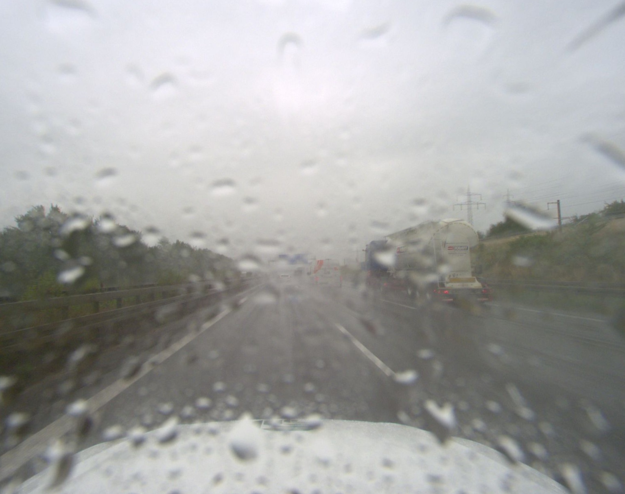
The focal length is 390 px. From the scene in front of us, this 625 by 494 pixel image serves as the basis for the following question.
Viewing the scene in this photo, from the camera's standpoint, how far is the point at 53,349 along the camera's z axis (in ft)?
24.3

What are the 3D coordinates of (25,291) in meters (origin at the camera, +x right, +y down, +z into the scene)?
(-8.10, 1.23, 10.36)

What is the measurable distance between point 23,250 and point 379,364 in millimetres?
48411

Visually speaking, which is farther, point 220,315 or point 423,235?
point 423,235

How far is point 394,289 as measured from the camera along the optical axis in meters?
24.7

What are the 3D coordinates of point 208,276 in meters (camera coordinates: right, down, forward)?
(-6.83, 1.89, 24.93)

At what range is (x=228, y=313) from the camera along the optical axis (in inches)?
585

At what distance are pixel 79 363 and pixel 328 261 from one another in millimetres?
22008

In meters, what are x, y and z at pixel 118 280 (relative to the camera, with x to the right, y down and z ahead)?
(-8.79, 1.50, 16.97)

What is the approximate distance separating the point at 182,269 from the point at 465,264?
12.1m

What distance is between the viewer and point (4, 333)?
595 cm

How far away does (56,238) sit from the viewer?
4874 cm

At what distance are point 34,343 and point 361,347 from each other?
579cm

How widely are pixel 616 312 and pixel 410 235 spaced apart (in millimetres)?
8869

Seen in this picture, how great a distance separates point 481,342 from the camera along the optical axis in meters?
16.2

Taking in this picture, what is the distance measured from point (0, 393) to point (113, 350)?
3.06 meters

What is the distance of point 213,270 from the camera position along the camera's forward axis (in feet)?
81.2

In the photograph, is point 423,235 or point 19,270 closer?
point 423,235

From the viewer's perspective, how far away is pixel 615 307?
1520 centimetres

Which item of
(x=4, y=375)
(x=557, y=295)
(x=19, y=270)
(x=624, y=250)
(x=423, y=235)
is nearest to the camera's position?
(x=4, y=375)

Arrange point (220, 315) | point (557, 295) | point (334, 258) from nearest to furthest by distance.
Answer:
point (220, 315) < point (557, 295) < point (334, 258)

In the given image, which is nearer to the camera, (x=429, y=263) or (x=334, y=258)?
(x=429, y=263)

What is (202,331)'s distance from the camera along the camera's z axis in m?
10.3
